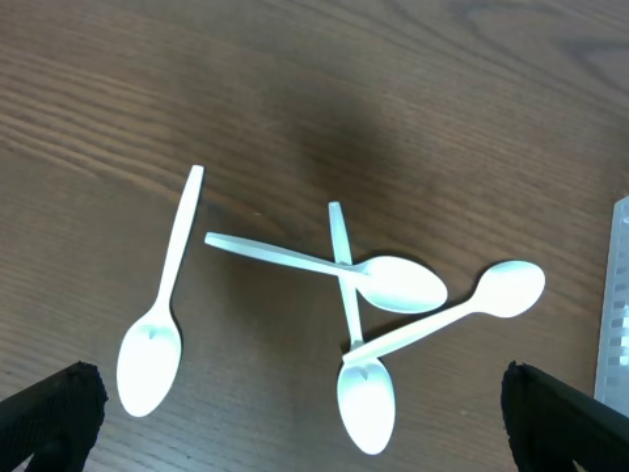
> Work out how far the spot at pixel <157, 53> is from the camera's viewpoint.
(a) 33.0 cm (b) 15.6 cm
a
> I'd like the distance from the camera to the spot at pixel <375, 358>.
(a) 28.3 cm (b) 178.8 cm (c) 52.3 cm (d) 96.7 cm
a
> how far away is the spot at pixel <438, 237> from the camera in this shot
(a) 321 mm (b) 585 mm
a
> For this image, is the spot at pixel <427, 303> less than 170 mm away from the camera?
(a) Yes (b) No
b
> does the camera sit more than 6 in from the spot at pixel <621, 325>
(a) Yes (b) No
a
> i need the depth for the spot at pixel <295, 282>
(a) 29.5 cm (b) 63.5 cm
a
